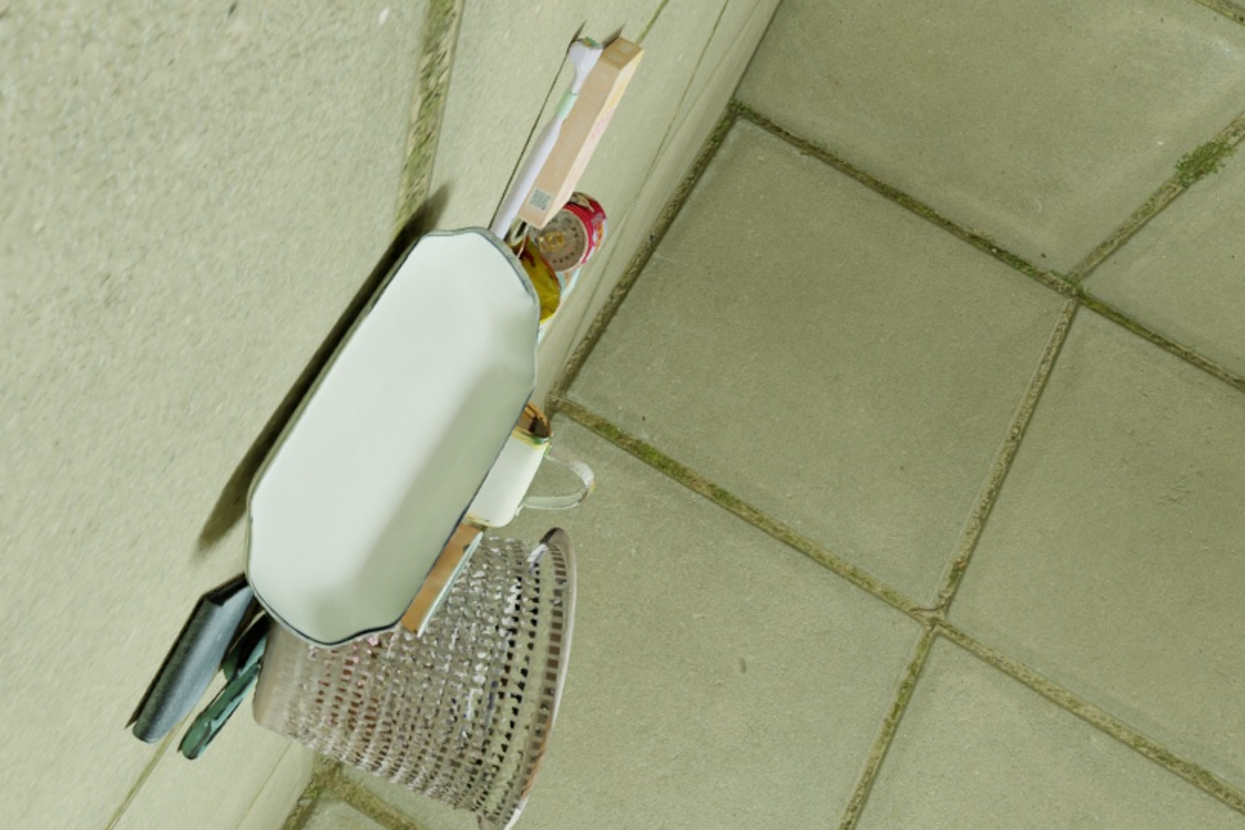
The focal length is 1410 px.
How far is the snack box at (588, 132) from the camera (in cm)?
118.4
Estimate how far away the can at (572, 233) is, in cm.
129.5
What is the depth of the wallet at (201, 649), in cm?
90.2
